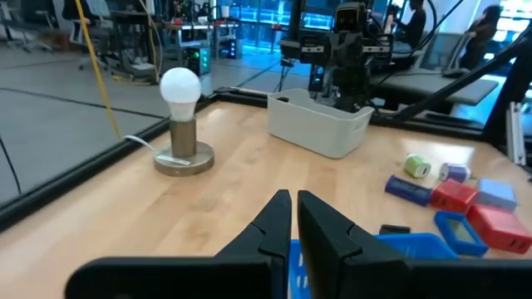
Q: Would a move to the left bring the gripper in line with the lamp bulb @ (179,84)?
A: yes
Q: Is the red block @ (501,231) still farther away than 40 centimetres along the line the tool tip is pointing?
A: no
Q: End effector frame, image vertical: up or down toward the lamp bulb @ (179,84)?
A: up
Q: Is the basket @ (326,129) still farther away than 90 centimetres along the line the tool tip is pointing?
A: no
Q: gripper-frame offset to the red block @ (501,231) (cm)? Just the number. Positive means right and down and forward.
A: (26.8, 14.1, 17.1)
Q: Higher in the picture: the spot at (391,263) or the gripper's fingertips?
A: the gripper's fingertips
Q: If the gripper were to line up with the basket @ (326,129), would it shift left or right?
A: right
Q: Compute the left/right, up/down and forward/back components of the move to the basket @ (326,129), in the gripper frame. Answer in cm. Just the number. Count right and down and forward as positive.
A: (9.6, 7.3, 38.6)
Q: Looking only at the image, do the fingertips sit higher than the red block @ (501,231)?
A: yes
